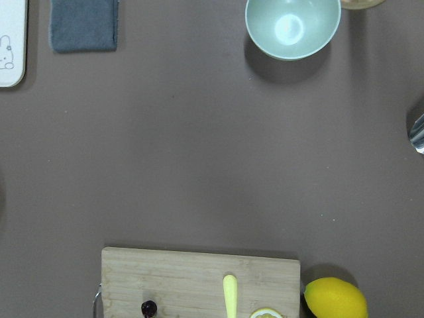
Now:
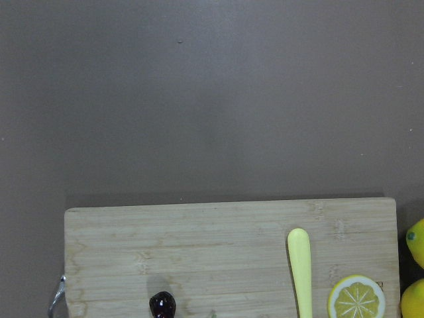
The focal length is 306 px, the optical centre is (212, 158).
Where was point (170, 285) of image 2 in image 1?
[155, 297]
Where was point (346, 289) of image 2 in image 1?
[260, 316]
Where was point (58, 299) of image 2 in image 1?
[98, 296]
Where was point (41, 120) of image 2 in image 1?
[92, 195]
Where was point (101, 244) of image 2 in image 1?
[119, 269]
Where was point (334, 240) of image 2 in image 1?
[254, 285]
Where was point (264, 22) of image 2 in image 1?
[221, 139]
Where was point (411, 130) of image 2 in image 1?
[322, 214]
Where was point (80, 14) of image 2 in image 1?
[113, 135]
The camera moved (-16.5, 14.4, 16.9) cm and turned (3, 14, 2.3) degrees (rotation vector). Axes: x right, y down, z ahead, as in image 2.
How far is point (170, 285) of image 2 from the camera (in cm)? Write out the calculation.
Same point in image 1: (155, 297)
Lens distortion: small
With the camera's turn undone = (155, 297) rotated by (-3, -14, -2.3) degrees = (76, 333)
Disparity in x = 76 - 170 = -94 px
Pixels from centre = 76 - 212 = -136 px
Depth = (focal length * move right - pixels from centre * move ahead) / disparity = (306 * (-16.5) - (-136) * 16.9) / (-94) = (-5049 - (-2298.4)) / (-94) = -2750.6 / (-94) = 29.3 cm
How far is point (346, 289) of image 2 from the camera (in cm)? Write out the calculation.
Same point in image 1: (260, 316)
Lens distortion: small
With the camera's turn undone = (260, 316) rotated by (-3, -14, -2.3) degrees = (192, 334)
Disparity in x = 192 - 346 = -154 px
Pixels from centre = 192 - 212 = -20 px
Depth = (focal length * move right - pixels from centre * move ahead) / disparity = (306 * (-16.5) - (-20) * 16.9) / (-154) = (-5049 - (-338)) / (-154) = -4711 / (-154) = 30.6 cm
